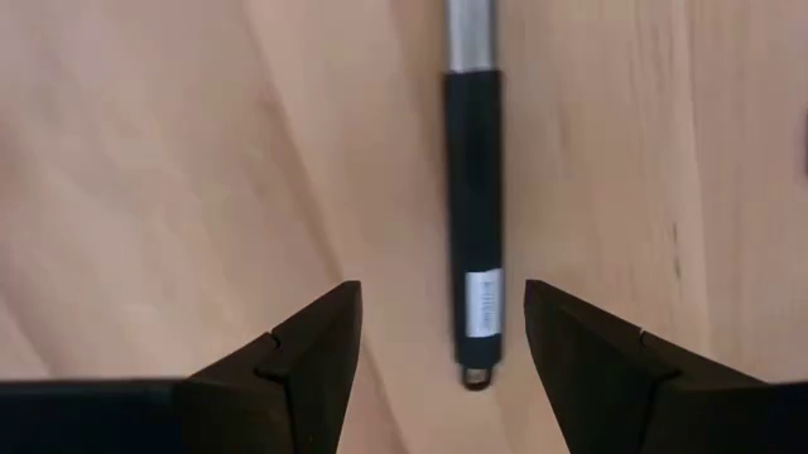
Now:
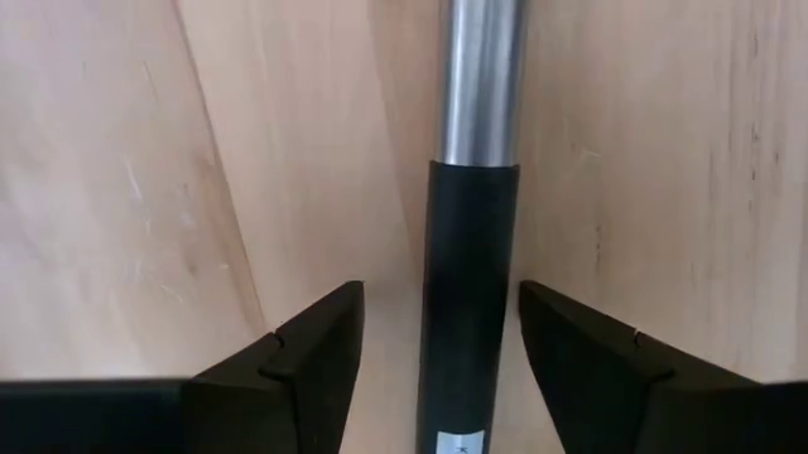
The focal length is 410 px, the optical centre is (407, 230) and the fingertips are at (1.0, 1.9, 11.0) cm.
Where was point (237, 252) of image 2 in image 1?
[300, 179]
